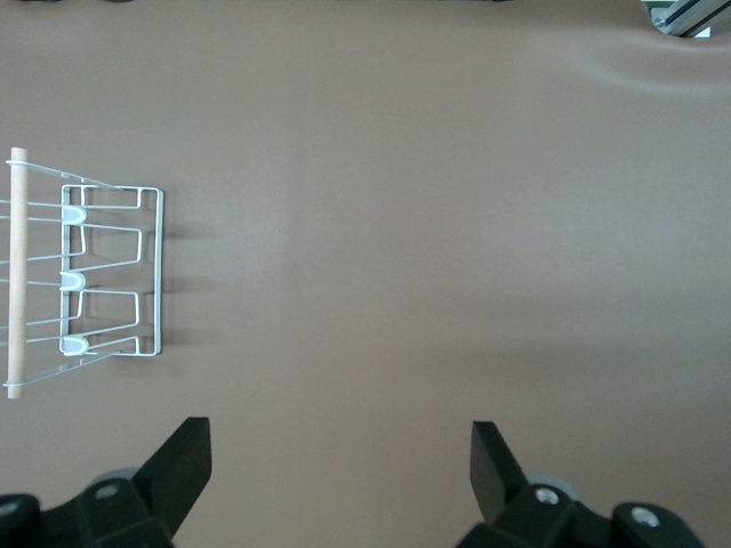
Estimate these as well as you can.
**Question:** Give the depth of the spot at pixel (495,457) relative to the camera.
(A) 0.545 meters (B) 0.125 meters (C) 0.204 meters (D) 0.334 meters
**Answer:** B

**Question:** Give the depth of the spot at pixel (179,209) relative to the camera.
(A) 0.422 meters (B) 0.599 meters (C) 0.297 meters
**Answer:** B

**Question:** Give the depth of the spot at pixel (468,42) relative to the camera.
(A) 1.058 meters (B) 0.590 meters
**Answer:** B

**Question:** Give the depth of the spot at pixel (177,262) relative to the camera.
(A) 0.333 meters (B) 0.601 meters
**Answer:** B

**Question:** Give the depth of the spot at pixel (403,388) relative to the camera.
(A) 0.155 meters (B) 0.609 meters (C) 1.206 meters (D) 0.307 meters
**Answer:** B

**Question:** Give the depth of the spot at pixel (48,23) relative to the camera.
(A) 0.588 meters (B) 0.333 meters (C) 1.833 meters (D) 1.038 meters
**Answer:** A

